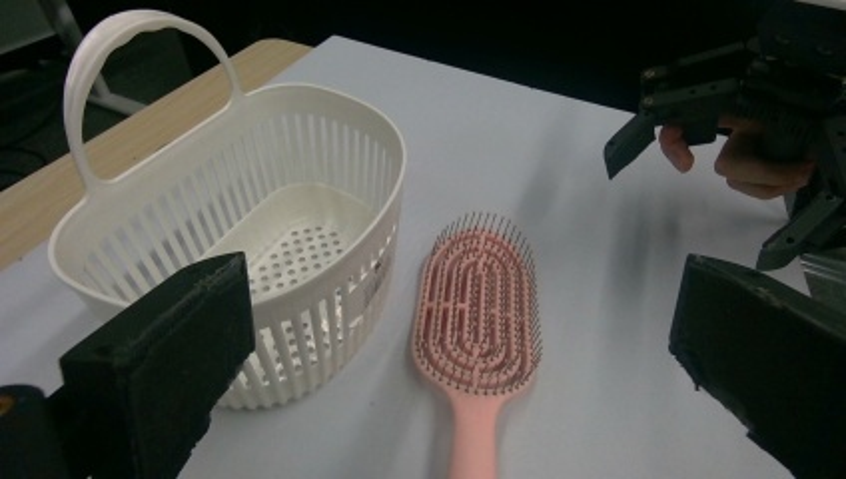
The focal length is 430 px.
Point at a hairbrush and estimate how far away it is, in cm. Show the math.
Location: (479, 308)
Edge pixels: (410, 345), (539, 345)
Size in pixels = 539 - 410 = 129 px
True size ≈ 7.9 cm
Depth = focal length * true size / size in pixels = 430 * 7.9 / 129 = 26.3 cm
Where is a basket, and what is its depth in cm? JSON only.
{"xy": [228, 230], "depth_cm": 25.9}
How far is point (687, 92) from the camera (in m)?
0.259
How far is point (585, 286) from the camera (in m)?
0.302
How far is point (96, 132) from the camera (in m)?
1.444
